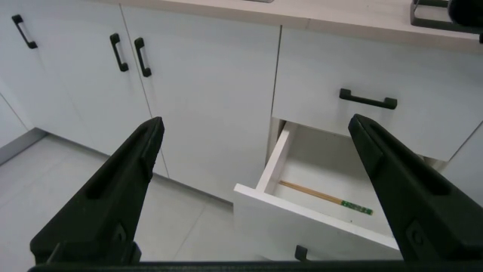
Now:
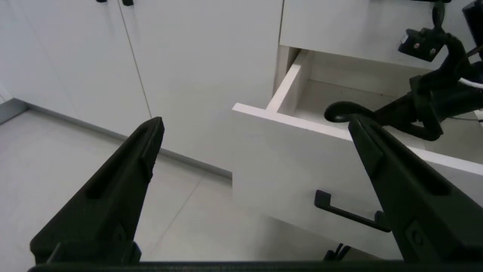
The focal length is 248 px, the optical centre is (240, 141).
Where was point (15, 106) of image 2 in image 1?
[36, 133]
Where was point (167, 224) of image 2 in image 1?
[177, 247]
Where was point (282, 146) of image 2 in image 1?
[270, 219]
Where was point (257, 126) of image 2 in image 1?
[253, 205]
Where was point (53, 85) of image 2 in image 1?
[73, 121]
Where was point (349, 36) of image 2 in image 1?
[325, 117]
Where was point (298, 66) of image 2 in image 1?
[287, 133]
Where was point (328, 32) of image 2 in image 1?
[309, 112]
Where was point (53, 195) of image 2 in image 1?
hidden
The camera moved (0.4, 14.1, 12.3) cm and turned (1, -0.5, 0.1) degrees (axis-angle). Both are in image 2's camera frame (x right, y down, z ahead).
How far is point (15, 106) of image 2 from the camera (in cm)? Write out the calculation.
Same point in image 1: (36, 133)
Lens distortion: small
Corrected for the turn = (36, 133) rotated by (-1, 0.5, -0.1) degrees = (40, 138)
Parallax in y = 138 - 106 = 32 px
Pixels from centre = 138 - 141 = -3 px
Depth = (focal length * move down - pixels from centre * move ahead) / parallax = (248 * 14.1 - (-3) * 12.3) / 32 = (3496.8 - (-36.9)) / 32 = 3533.7 / 32 = 110.4 cm
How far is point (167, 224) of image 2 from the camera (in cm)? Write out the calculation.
Same point in image 1: (177, 247)
Lens distortion: small
Corrected for the turn = (177, 247) rotated by (-1, 0.5, -0.1) degrees = (179, 252)
Parallax in y = 252 - 224 = 28 px
Pixels from centre = 252 - 141 = 111 px
Depth = (focal length * move down - pixels from centre * move ahead) / parallax = (248 * 14.1 - 111 * 12.3) / 28 = (3496.8 - 1365.3) / 28 = 2131.5 / 28 = 76.1 cm
